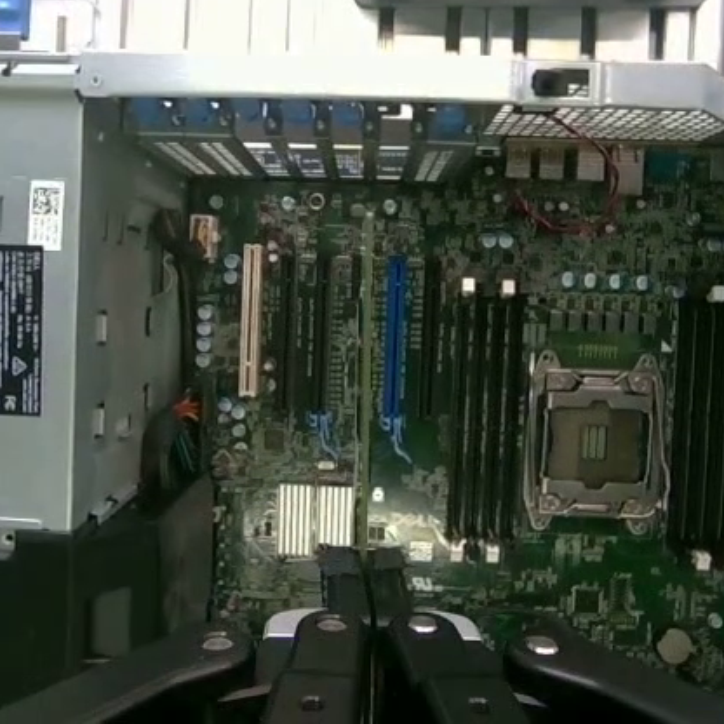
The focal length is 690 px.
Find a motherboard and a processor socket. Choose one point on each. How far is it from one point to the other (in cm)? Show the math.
Motherboard: at (489, 375), depth ≈ 38.9 cm
Processor socket: at (594, 455), depth ≈ 38.5 cm
Gap across the image ≈ 7.4 cm
Depth gap = 38.9 - 38.5 = 0.4 cm
Straight-line distance = sqrt(gap across the image^2 + depth gap^2) = sqrt(7.4^2 + 0.4^2) = 7.4 cm
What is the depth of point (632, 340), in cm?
38.6
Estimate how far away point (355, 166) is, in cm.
34.9
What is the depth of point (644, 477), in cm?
38.3
